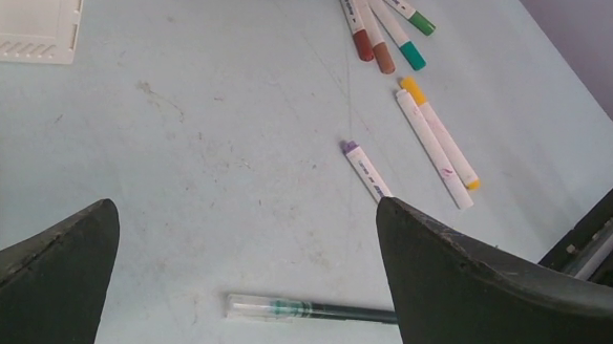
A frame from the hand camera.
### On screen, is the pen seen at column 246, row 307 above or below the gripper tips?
Below.

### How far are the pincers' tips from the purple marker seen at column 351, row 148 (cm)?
23.6 centimetres.

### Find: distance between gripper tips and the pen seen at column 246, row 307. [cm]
14.7 centimetres.

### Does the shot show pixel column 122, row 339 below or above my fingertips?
Below.

